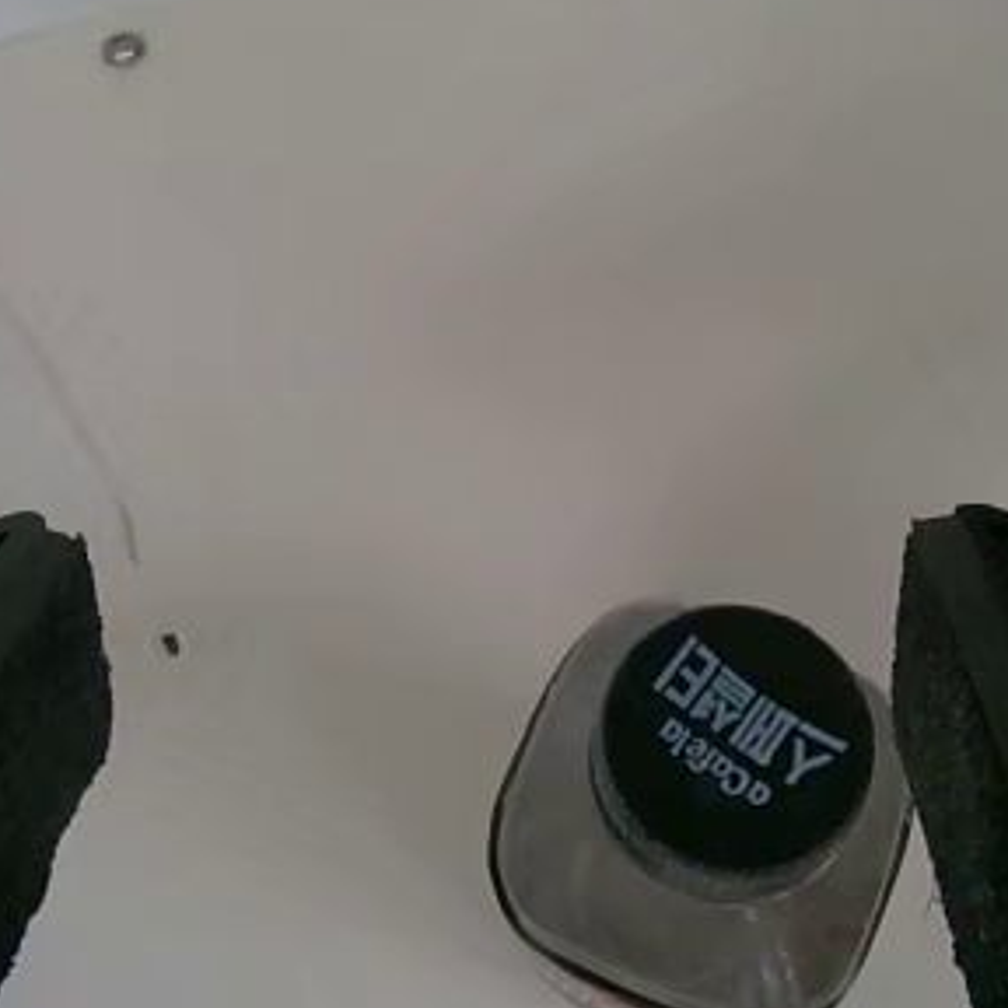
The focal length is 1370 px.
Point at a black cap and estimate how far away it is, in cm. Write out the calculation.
Pixel: (736, 743)
Edge pixels: (689, 887), (778, 618)
Size in pixels = √((778 − 689)² + (887 − 618)²) = 283 px
True size ≈ 3.9 cm
Depth = focal length × true size ÷ size in pixels = 1370 × 3.9 ÷ 283 = 18.9 cm
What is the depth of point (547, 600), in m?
0.369
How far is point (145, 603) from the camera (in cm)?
36.6
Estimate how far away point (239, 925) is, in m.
0.331
